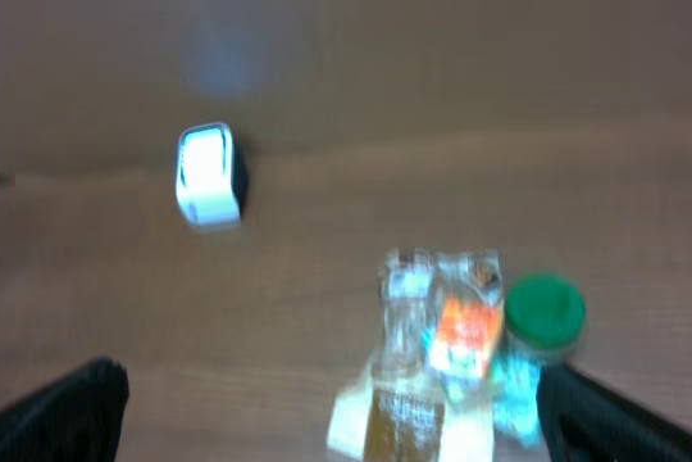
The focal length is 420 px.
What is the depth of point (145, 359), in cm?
52.5
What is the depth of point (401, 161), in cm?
63.4
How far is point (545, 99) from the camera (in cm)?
58.0
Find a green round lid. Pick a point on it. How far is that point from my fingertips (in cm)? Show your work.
Where the fingertips would meet: pixel (339, 382), depth: about 9.5 cm
Green round lid: pixel (543, 300), depth: about 36.6 cm
Ahead = object depth - fingertip depth = 36.6 - 9.5 = 27.1 cm
Right of the fingertips: about 18.1 cm
Down from the fingertips: about 2.9 cm
Distance = sqrt(ahead^2 + right^2 + down^2) = sqrt(27.1^2 + 18.1^2 + 2.9^2) = 32.7 cm
